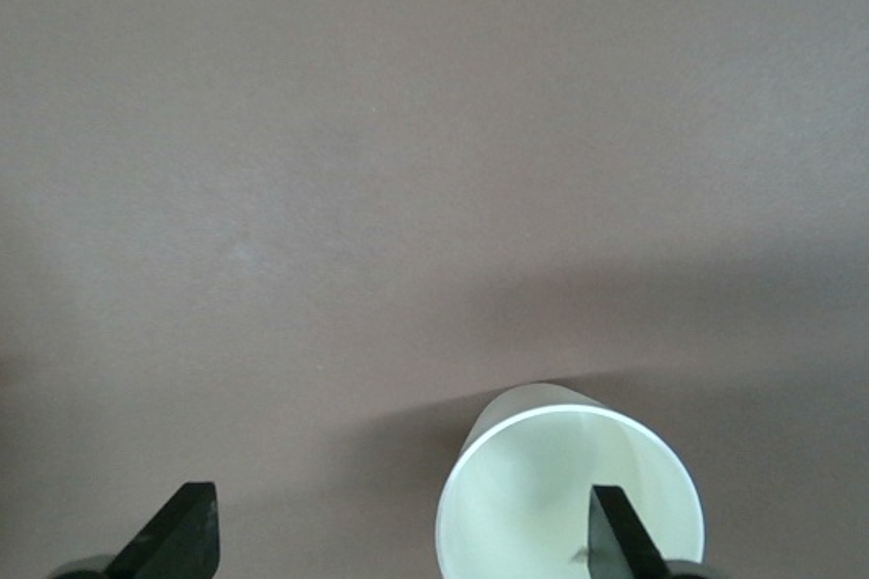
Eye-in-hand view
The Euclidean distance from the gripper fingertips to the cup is 4.2 inches.
